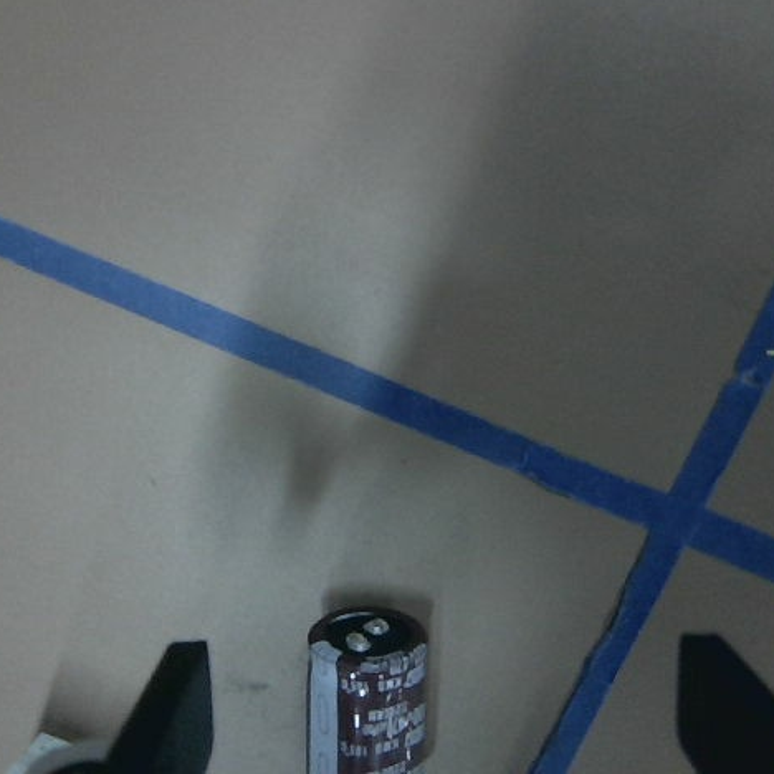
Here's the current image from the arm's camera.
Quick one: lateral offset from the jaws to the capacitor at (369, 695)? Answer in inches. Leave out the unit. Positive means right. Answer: -0.6
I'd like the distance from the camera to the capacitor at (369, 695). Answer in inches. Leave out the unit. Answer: 7.1
